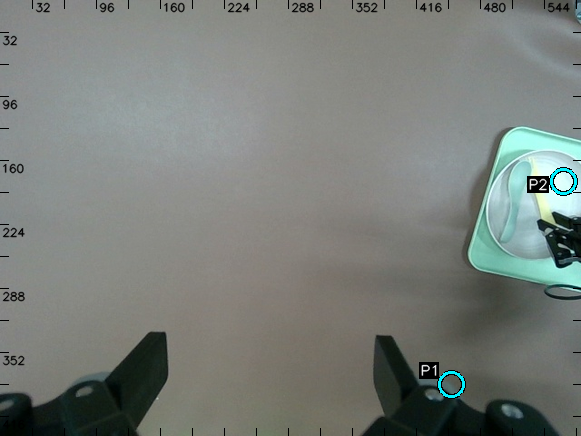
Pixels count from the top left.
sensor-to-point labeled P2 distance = 0.63 metres.
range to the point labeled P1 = 0.68 metres.
